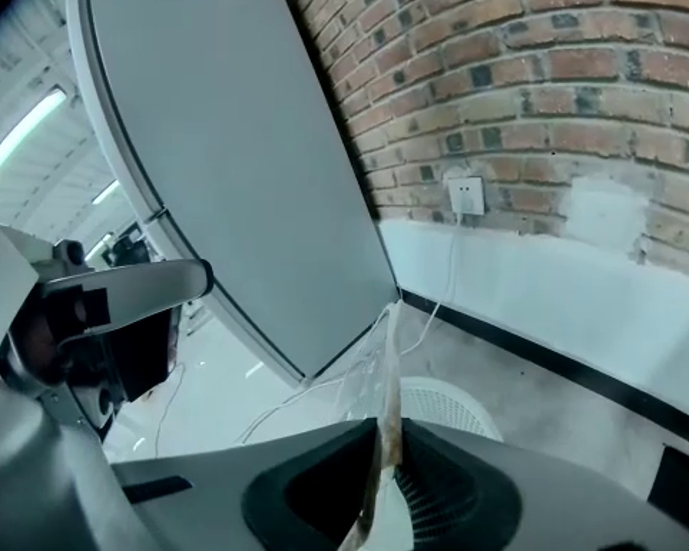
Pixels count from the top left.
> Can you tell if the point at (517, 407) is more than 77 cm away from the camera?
No.
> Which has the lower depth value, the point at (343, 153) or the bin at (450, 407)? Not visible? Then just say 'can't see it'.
Comparing the point at (343, 153) with the bin at (450, 407), the nearer to the camera is the bin at (450, 407).
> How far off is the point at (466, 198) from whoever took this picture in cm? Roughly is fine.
The z-distance from the camera to the point at (466, 198) is 45 cm.
